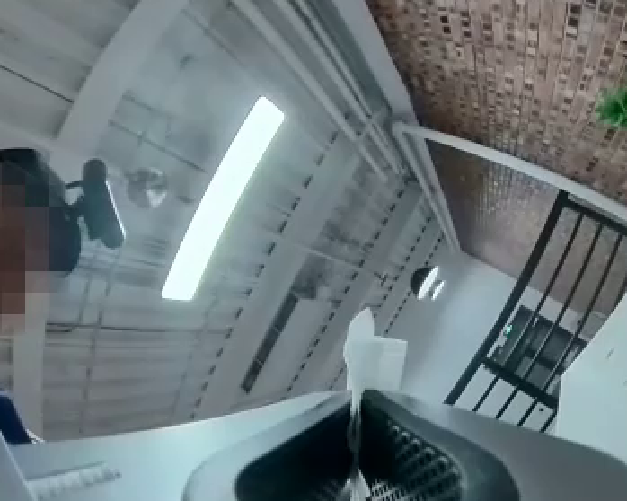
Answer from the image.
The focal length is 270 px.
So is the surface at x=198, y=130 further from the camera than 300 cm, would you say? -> no
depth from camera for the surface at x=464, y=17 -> about 98.6 cm
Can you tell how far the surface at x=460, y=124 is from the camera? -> about 186.8 cm
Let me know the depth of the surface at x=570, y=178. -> about 145.2 cm
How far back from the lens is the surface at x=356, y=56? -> about 184.7 cm
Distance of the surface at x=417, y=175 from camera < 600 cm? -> yes
